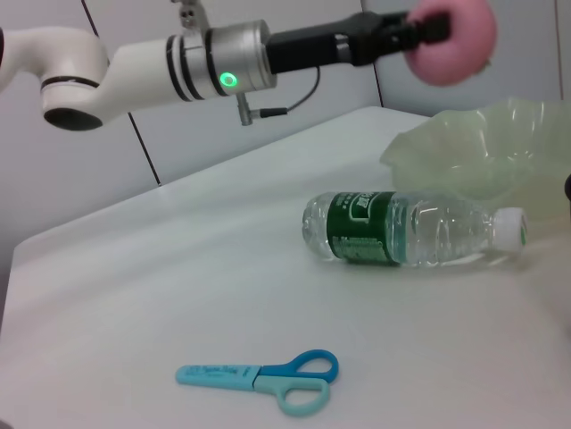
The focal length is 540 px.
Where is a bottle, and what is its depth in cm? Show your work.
Position in the image: (425, 228)
Edges: (302, 228), (526, 228)
Size in pixels = 526 − 302 = 224 px
Physical size ≈ 17.9 cm
Depth = focal length × physical size / size in pixels = 540 × 17.9 / 224 = 43.2 cm
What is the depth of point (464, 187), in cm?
54.9
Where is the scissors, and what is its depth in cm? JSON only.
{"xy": [277, 380], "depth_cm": 35.8}
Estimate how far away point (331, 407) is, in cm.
33.6
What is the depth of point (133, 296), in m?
0.535
